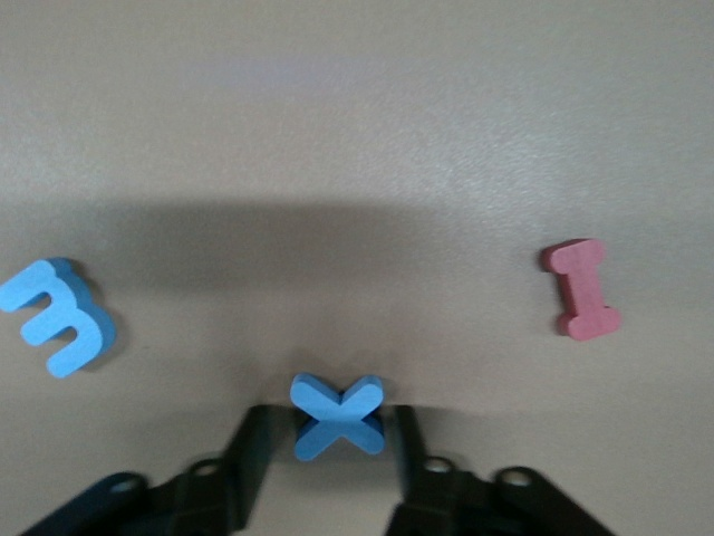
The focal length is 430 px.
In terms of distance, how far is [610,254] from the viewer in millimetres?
143

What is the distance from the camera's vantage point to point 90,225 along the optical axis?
5.76 inches

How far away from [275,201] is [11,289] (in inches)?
3.69

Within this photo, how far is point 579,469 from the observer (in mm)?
154

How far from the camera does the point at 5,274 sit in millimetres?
150

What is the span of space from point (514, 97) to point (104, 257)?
14.7 cm

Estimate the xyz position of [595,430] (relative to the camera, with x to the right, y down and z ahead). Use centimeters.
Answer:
(8.4, 5.7, 15.2)

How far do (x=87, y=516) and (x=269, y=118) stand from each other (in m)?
0.118

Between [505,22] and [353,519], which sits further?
[353,519]

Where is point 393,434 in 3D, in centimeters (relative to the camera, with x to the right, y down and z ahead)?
(1.2, 5.9, 15.4)

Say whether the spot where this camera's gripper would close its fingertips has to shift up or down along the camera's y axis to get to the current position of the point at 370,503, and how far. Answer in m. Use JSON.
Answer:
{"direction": "down", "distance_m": 0.026}

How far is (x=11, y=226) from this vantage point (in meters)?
0.147

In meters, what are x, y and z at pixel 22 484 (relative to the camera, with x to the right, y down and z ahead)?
(-0.126, 0.080, 0.160)

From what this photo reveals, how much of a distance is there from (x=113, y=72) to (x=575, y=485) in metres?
0.214

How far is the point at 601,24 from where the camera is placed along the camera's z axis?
134 mm

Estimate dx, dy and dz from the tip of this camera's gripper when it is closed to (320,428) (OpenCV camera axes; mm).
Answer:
(-2, -6, -17)

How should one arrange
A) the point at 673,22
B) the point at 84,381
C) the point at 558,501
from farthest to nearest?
the point at 84,381
the point at 673,22
the point at 558,501

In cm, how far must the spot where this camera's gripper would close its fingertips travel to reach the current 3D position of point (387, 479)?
2.8

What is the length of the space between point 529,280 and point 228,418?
116 millimetres

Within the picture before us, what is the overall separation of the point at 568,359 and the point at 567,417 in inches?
0.84

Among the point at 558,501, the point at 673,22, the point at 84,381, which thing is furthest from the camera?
the point at 84,381

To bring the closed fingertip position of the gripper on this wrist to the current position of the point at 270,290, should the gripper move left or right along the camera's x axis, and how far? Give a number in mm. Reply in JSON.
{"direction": "left", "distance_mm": 20}

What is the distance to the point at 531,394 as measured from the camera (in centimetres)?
15.1

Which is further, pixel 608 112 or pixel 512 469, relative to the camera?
pixel 608 112

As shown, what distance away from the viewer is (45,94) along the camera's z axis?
5.53 inches

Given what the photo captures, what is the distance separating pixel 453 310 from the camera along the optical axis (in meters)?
0.147
